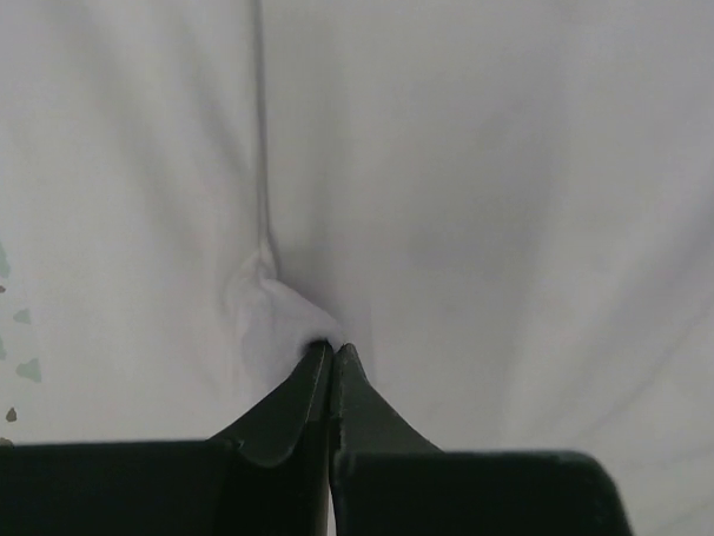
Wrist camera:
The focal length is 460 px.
From where this photo was taken, how far away is point 186,83? No need to be exact.
around 16 centimeters
Work out how far point 590,419 is from the camera's viewpoint. No need to be exact.
around 20 centimeters
From this vantage point, how far off is point 653,357? No need to be exact.
around 19 centimeters
From the camera, how far is point 385,120? No need to be exact.
around 16 centimeters
How far away from the viewer does point 129,133 sit? No need to be exact.
around 17 centimeters
Give the 3D distance separating point 206,242 and point 129,133. No need to be exact.
around 5 centimeters
